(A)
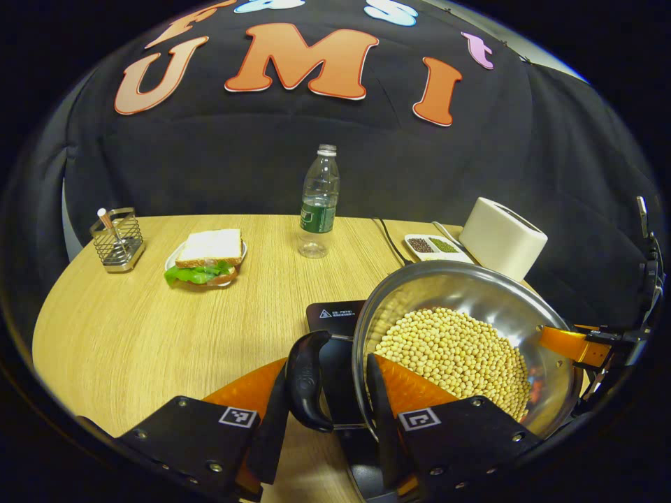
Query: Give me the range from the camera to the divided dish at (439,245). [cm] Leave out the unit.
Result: 52.5
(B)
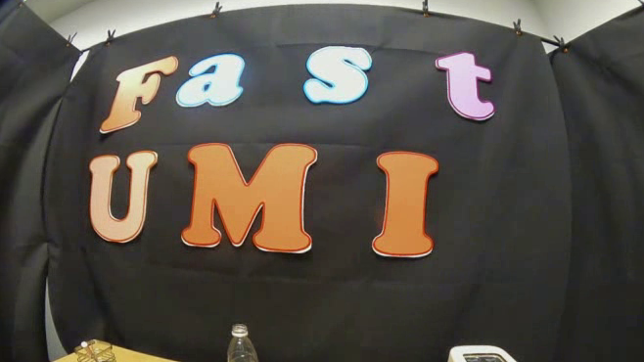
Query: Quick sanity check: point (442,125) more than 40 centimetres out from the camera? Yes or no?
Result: yes
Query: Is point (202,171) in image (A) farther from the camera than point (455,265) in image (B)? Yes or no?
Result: no
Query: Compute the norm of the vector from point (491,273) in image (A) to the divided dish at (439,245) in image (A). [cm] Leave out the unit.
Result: 30.7
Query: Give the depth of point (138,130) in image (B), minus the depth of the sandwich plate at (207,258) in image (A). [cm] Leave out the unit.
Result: 56.7
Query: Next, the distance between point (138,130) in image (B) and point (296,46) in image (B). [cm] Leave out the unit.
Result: 56.9
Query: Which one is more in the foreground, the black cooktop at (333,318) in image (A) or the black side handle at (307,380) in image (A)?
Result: black side handle
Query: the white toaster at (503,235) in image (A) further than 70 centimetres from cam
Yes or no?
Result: no
